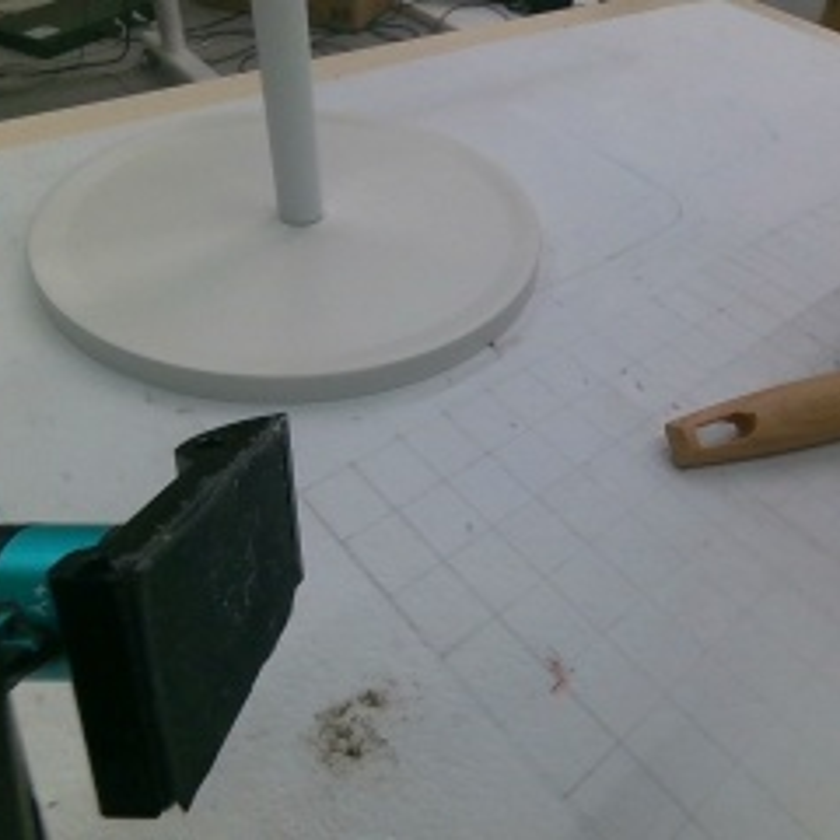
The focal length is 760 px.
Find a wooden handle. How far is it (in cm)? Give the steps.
Location: (824, 411)
Edges: (807, 379), (823, 444)
Apparent size = sqrt((823 - 807)^2 + (444 - 379)^2) = 67 px
Physical size: about 2.4 cm
Distance = focal length * physical size / apparent size = 760 * 2.4 / 67 = 27.2 cm
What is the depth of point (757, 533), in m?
0.248
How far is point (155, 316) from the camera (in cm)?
27.1
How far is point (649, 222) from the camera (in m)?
0.379
